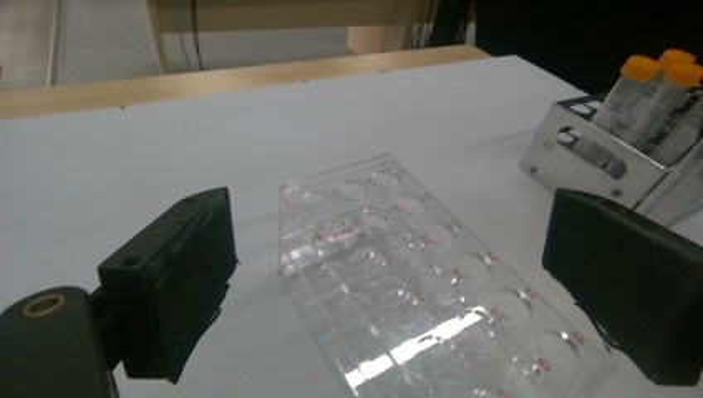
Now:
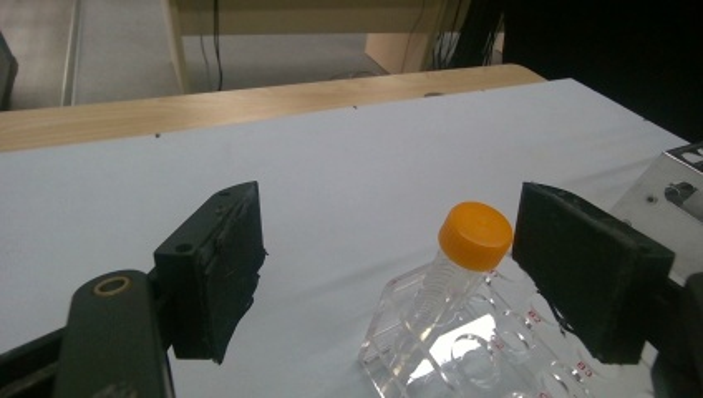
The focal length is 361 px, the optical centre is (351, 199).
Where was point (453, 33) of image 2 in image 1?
[429, 24]
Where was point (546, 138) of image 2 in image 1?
[479, 105]
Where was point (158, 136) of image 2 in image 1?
[122, 108]
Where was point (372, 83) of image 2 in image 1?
[327, 64]
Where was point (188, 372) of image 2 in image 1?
hidden
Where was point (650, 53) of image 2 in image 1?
[604, 35]
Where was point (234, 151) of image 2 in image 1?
[191, 119]
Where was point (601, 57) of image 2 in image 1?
[562, 40]
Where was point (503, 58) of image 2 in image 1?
[476, 46]
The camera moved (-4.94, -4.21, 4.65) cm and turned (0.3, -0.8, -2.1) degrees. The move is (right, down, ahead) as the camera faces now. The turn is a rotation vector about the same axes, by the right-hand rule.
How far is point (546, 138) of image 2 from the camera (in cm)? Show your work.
In image 1: (479, 105)
Lens distortion: small
Without the rotation = (479, 105) rotated by (-0.3, 0.8, 2.1) degrees = (488, 111)
Shift in x = 488 − 546 = -58 px
Pixels from centre = 488 − 351 = 137 px
Depth = (focal length × move right − pixels from centre × move ahead) / shift = (361 × (-4.94) − 137 × 4.65) / (-58) = (-1783.34 − 637.05) / (-58) = -2420.39 / (-58) = 41.7 cm
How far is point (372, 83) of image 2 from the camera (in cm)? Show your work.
In image 1: (327, 64)
Lens distortion: small
Without the rotation = (327, 64) rotated by (-0.3, 0.8, 2.1) degrees = (337, 66)
Shift in x = 337 − 372 = -35 px
Pixels from centre = 337 − 351 = -14 px
Depth = (focal length × move right − pixels from centre × move ahead) / shift = (361 × (-4.94) − (-14) × 4.65) / (-35) = (-1783.34 − (-65.1)) / (-35) = -1718.24 / (-35) = 49.1 cm
